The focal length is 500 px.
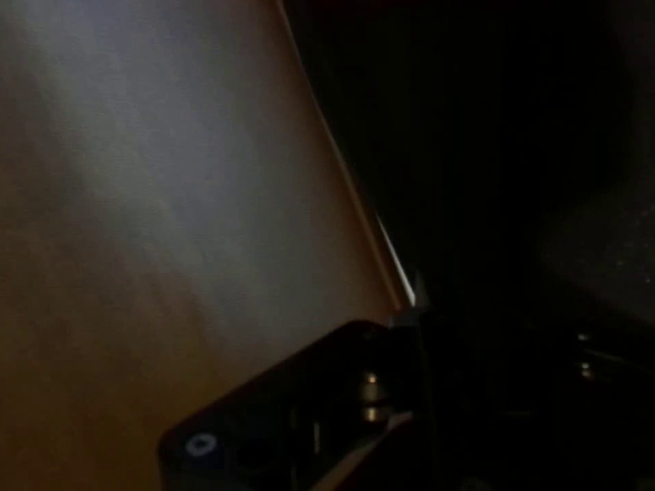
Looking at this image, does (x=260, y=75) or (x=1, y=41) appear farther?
(x=260, y=75)

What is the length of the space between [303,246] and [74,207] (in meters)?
0.159

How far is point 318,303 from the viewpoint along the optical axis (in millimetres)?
391

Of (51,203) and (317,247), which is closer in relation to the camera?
(51,203)

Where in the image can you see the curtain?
(495, 136)

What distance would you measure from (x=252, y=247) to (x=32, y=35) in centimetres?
17.5

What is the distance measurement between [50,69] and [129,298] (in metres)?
0.134

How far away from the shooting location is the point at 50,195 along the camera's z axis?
0.276 metres

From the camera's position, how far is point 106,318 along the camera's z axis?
0.949 feet

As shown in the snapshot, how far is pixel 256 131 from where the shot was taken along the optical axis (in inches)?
14.36

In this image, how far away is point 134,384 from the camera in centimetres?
29.8

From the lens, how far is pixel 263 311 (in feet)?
1.173

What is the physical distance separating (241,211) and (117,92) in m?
0.105

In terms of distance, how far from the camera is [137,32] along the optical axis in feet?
1.038

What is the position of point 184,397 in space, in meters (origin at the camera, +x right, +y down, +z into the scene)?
(-0.089, 0.095, 0.317)

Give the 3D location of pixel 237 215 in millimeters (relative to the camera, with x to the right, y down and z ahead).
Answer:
(-62, -21, 349)

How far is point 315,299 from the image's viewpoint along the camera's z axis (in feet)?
1.277
